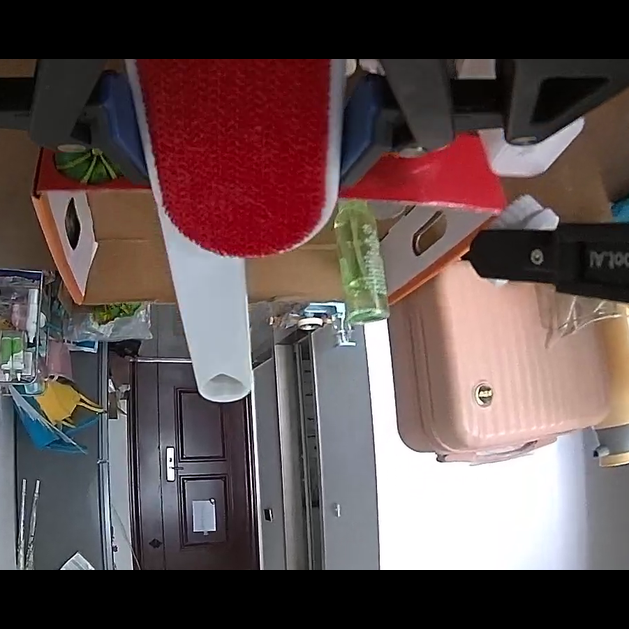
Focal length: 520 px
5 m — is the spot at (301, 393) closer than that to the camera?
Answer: Yes.
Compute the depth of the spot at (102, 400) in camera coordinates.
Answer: Approx. 2.86 m.
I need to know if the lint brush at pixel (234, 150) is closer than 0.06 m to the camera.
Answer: No.
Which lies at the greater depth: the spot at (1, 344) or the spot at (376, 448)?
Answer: The spot at (376, 448).
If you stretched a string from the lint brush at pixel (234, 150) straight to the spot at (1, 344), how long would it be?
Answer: Approx. 1.91 m.
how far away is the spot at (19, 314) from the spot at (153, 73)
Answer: Approx. 2.03 m.
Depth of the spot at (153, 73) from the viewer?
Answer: Approx. 0.10 m.
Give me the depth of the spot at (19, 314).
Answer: Approx. 1.80 m.
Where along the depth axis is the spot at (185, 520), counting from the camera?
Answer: Approx. 4.43 m.
